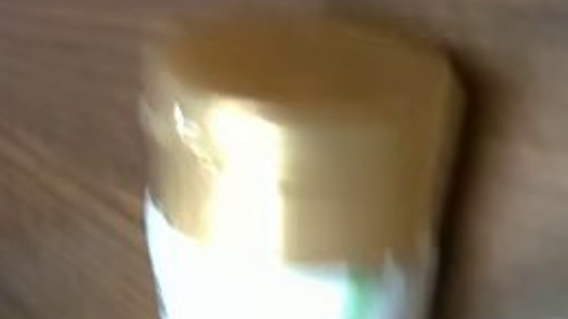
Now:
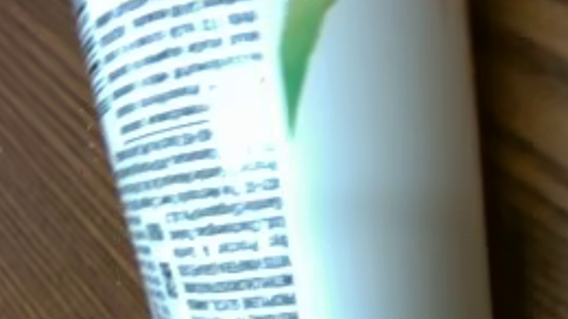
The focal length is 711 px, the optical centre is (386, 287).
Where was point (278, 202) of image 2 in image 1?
out of view
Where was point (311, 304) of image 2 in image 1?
out of view
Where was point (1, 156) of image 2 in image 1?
out of view
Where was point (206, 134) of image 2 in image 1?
out of view
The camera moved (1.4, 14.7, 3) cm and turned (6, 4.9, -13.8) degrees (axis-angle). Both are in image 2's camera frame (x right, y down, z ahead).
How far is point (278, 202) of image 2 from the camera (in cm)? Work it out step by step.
In image 1: out of view, so can't triangulate
Depth by eye ≈ 7.9 cm
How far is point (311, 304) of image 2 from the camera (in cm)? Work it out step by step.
In image 1: out of view, so can't triangulate
Depth by eye ≈ 8.0 cm
